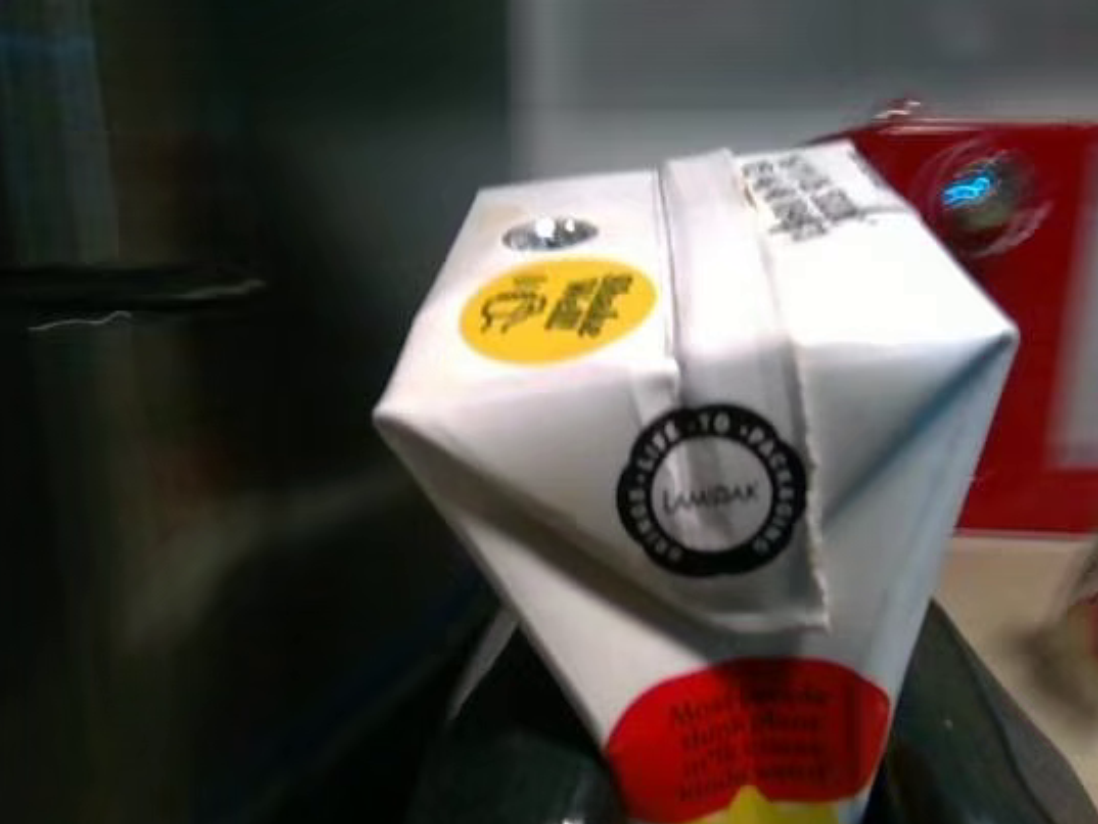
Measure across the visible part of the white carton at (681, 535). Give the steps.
Real size: about 3.7 cm
Opposite edges: (398, 453), (922, 606)
Size in the image = sqrt((922 - 398)^2 + (606 - 453)^2) = 546 px
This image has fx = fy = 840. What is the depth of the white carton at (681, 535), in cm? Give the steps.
Distance = focal length * real size / size in the image = 840 * 3.7 / 546 = 5.7 cm
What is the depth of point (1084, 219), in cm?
48.8
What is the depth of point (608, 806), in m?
0.058
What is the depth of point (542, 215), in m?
0.074
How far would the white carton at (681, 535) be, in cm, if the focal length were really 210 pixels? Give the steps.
Distance = focal length * real size / size in the image = 210 * 3.7 / 546 = 1.4 cm
